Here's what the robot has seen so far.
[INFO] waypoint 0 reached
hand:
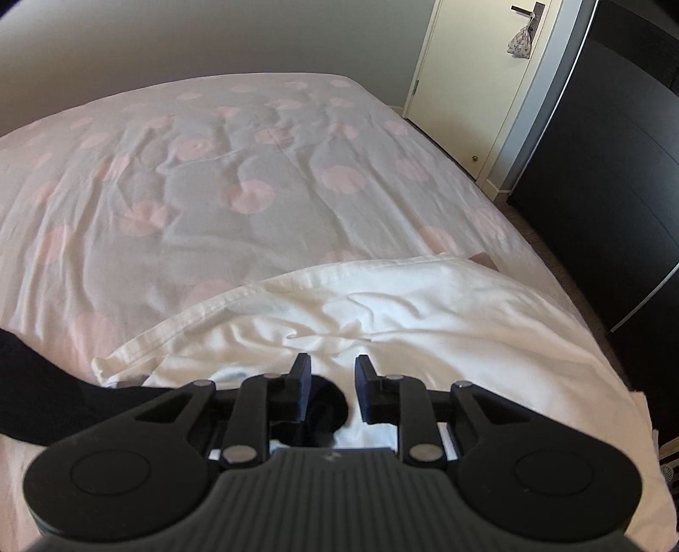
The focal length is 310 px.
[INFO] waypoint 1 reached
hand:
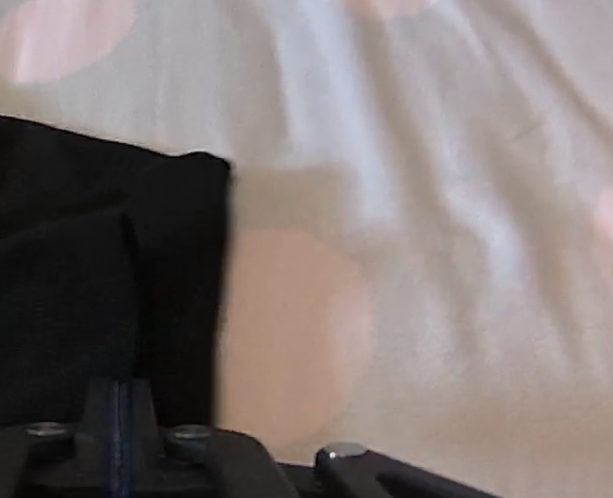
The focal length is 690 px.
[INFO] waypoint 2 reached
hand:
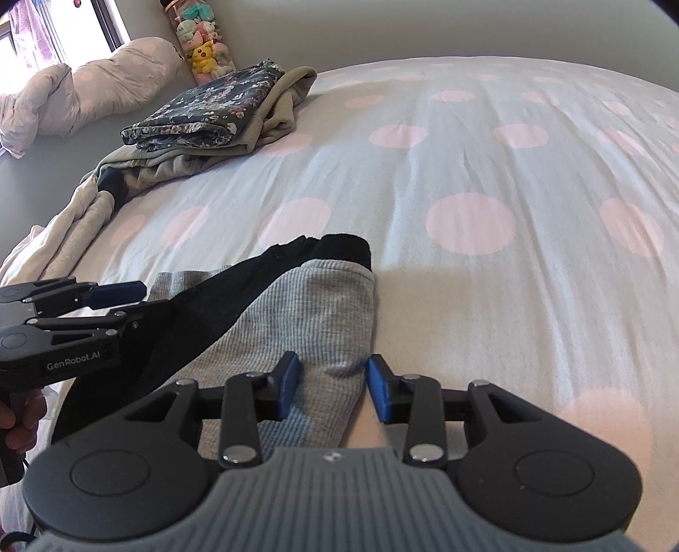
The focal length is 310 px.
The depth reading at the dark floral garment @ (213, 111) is 40 cm.
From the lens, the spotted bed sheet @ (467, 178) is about 25 cm away.
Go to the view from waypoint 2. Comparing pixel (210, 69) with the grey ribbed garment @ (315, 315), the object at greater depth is pixel (210, 69).
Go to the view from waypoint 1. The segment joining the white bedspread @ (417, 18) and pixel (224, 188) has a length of 13 cm.
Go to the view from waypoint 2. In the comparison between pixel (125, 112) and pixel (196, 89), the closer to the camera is pixel (196, 89).
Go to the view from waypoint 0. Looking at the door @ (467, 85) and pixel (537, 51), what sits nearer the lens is pixel (537, 51).
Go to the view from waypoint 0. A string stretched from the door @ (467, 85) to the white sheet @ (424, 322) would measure 172 cm.
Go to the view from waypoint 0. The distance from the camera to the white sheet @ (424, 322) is 26 cm.
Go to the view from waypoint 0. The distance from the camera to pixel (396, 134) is 64 cm.
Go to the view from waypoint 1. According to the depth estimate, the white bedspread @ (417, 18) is 29 cm from the camera.
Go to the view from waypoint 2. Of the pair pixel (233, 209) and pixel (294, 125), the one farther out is pixel (294, 125).
